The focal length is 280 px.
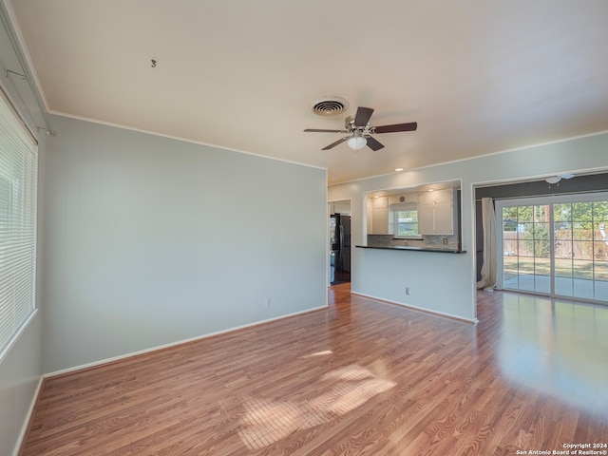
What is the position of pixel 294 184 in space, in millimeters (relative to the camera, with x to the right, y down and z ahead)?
(-146, -698, 4457)

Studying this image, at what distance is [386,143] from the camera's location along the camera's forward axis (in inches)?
134

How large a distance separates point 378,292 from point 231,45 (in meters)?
4.80

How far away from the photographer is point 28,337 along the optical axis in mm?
1962

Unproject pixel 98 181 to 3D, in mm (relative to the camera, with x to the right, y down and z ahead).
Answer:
(-2081, -466, 2793)

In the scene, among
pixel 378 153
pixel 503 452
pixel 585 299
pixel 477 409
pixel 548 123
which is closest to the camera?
pixel 503 452

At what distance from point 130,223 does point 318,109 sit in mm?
2293

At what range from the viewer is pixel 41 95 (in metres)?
2.24

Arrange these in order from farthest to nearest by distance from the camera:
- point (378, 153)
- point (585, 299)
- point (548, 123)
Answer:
point (585, 299), point (378, 153), point (548, 123)

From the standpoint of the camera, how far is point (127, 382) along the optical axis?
250 centimetres

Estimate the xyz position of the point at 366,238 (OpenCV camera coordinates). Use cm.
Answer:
(128, 23, 569)

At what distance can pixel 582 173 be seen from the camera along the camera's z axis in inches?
129

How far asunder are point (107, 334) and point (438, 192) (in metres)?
6.07

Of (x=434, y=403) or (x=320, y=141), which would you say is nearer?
(x=434, y=403)

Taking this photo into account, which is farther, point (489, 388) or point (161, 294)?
point (161, 294)

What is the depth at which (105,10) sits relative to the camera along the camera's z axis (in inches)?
55.5

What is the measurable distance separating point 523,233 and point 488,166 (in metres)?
3.15

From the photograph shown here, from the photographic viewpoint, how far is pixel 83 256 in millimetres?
2713

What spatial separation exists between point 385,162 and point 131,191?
3.50m

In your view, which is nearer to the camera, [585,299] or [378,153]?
[378,153]

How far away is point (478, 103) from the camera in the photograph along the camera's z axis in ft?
7.68

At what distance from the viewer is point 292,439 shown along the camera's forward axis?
5.97 feet

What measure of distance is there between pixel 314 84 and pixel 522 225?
622cm
